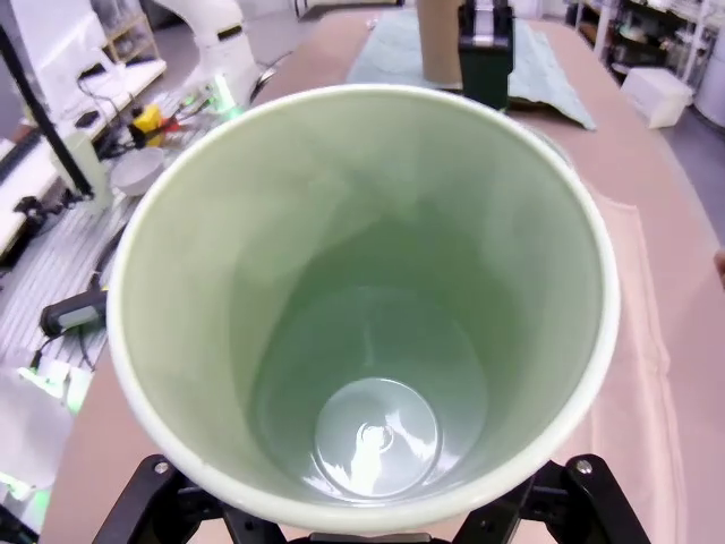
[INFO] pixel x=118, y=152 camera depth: 0.750 m
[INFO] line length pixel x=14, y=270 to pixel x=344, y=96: 0.894 m
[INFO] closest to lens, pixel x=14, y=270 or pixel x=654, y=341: pixel x=654, y=341
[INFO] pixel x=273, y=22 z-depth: 3.418 m
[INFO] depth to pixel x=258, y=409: 0.130 m
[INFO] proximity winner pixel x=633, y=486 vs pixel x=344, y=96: pixel x=344, y=96
